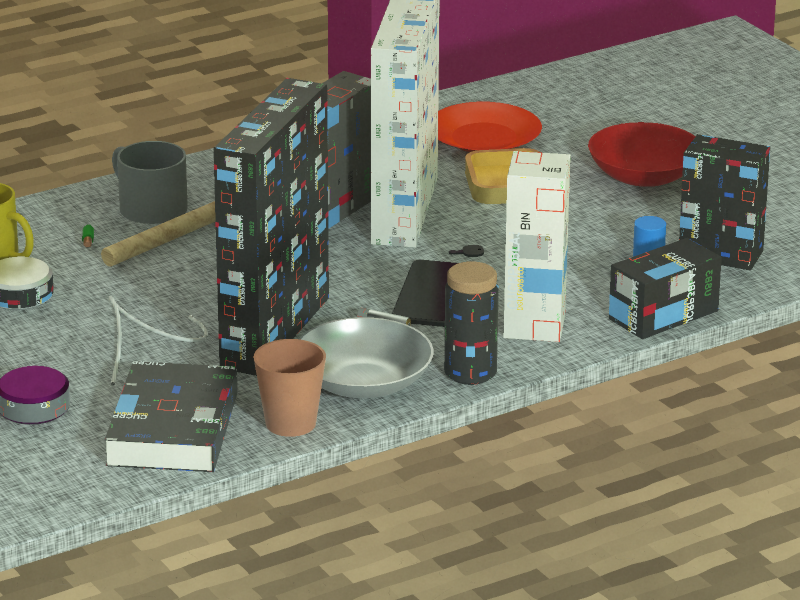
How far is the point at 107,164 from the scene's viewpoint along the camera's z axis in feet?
18.857

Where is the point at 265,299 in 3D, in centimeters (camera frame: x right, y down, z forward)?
(-15.9, -0.1, 366.3)

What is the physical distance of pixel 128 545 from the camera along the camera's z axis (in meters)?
4.609

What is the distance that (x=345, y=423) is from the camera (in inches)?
141.65

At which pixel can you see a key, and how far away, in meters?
[469, 251], 3.972 meters

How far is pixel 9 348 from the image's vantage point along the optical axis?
375.1 centimetres

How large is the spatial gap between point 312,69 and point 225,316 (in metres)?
2.503

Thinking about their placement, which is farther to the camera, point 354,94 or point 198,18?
point 198,18

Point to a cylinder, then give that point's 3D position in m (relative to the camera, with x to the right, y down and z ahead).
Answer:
[648,234], at (0.314, -0.083, 3.913)

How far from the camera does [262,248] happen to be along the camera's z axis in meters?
3.625

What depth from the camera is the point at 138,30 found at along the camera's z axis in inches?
247.86

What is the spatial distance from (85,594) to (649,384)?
3.479 feet

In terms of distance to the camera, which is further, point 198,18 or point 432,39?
point 198,18

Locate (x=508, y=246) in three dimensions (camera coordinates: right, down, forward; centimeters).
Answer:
(13.0, -6.4, 371.7)

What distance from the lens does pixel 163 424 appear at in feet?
11.569

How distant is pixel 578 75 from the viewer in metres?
4.464

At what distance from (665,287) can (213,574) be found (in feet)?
3.496

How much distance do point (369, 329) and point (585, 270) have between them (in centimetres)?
34.5

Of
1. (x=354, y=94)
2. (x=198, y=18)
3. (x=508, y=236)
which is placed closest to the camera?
(x=508, y=236)
